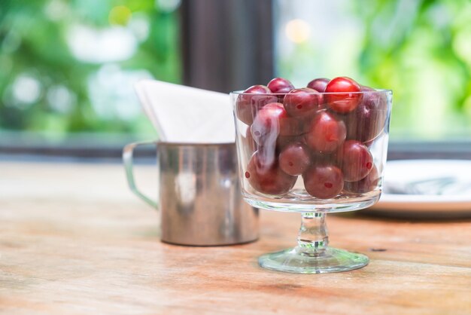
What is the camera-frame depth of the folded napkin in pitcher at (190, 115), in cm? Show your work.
Edges: (144, 111), (232, 111)
Real size across the line of sight ≈ 6.3 cm
Apparent size = 232 - 144 = 88 px
Focal length ≈ 1140 px
Depth = focal length × real size / apparent size = 1140 × 6.3 / 88 = 81.6 cm
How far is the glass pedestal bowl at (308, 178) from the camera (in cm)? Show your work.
Edges: (310, 88), (310, 273)
Real size across the line of sight ≈ 11.2 cm
Apparent size = 273 - 88 = 185 px
Depth = focal length × real size / apparent size = 1140 × 11.2 / 185 = 69.0 cm
